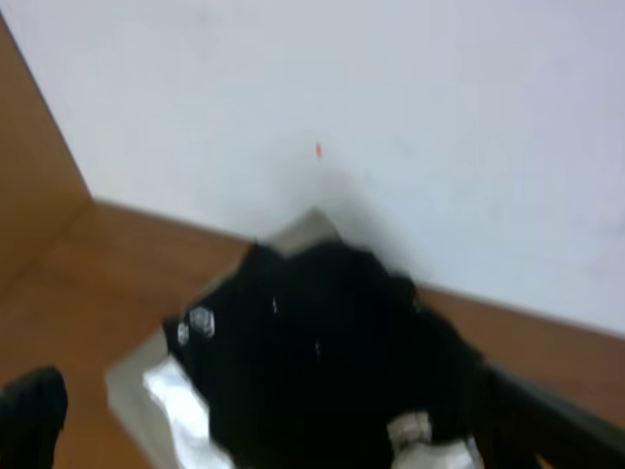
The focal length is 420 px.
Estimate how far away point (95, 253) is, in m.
0.574
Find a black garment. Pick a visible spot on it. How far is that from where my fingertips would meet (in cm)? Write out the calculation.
Where the fingertips would meet: pixel (261, 384), depth ≈ 9.5 cm
Black garment: pixel (324, 357), depth ≈ 31.1 cm
Forward = object depth - fingertip depth = 31.1 - 9.5 = 21.6 cm
Right of the fingertips ≈ 4.4 cm
Down from the fingertips ≈ 5.7 cm
Straight-line distance = √(forward² + right² + down²) = √(21.6² + 4.4² + 5.7²) = 22.8 cm
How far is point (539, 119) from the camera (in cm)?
33.1
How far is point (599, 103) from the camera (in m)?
0.308
